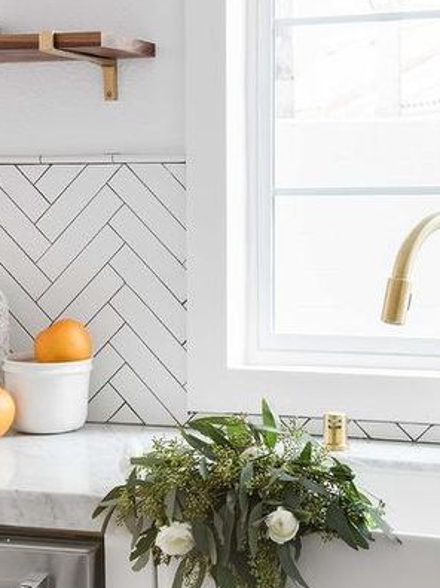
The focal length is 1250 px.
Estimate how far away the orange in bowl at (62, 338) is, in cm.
215.8
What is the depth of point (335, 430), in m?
1.984
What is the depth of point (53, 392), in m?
2.150
